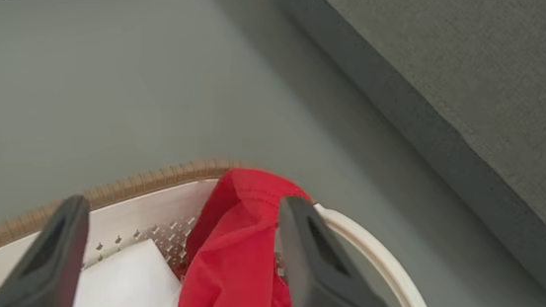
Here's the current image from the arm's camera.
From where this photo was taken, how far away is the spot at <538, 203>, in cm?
Approx. 40.4 cm.
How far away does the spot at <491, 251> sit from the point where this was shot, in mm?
Approx. 512 mm.
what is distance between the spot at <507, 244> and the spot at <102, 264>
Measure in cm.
Approx. 36.5 cm.
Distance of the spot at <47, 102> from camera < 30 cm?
No.
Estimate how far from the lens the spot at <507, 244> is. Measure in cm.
Approx. 46.6 cm.
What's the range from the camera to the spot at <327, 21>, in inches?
Approx. 20.0 in.
